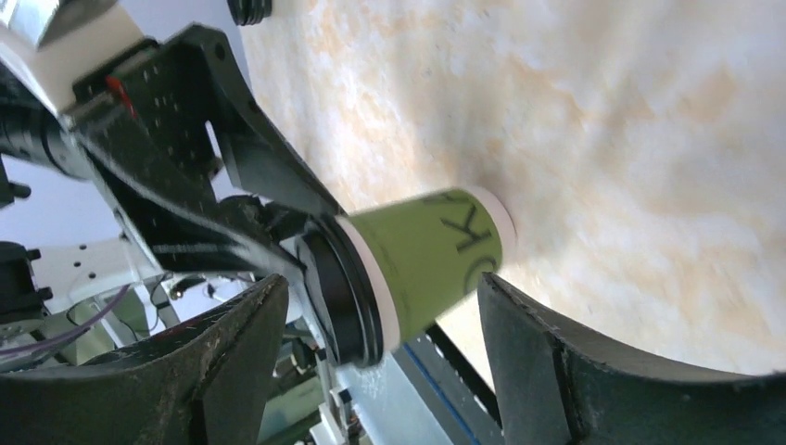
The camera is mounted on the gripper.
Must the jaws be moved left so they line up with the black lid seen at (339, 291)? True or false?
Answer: True.
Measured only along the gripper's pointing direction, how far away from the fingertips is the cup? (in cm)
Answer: ~3.6 cm.
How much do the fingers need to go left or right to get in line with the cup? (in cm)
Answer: 0.6 cm to the right.
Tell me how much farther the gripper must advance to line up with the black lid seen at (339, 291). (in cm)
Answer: ~1.7 cm.
